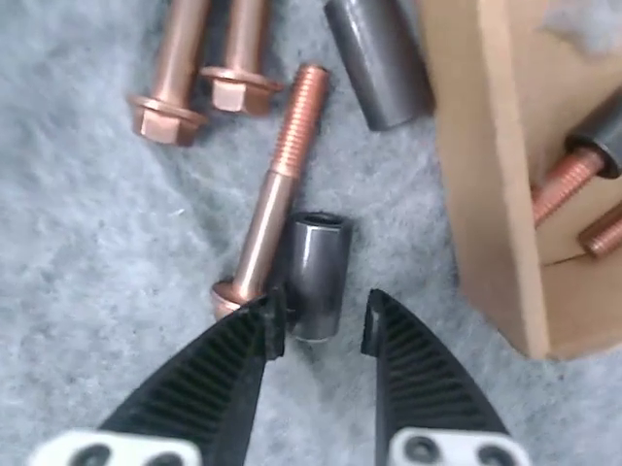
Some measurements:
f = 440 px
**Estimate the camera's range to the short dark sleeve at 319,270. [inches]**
4.8 in

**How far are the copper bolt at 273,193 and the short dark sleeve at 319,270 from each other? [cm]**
2.5 cm

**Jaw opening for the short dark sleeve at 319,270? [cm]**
1.7 cm

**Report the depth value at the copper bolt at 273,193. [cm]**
12.4 cm

